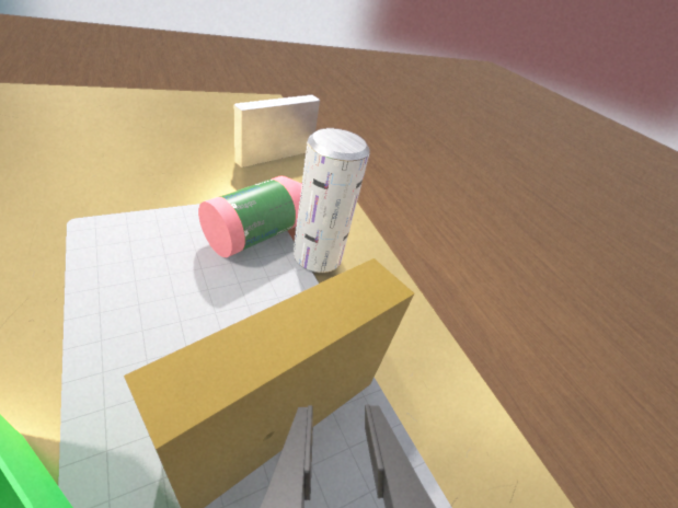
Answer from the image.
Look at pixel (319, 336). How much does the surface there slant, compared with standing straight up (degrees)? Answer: roughly 90 deg
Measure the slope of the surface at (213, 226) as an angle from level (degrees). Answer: roughly 90 deg
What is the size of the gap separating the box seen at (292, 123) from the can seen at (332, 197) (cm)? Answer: roughly 18 centimeters
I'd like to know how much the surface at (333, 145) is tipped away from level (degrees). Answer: roughly 1 deg
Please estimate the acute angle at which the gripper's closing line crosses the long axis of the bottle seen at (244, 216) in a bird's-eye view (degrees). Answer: roughly 44 deg
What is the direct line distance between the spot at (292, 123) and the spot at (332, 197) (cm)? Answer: roughly 26 centimeters
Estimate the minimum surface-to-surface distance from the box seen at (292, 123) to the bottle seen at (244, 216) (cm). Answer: roughly 11 centimeters
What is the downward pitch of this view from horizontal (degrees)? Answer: roughly 40 deg
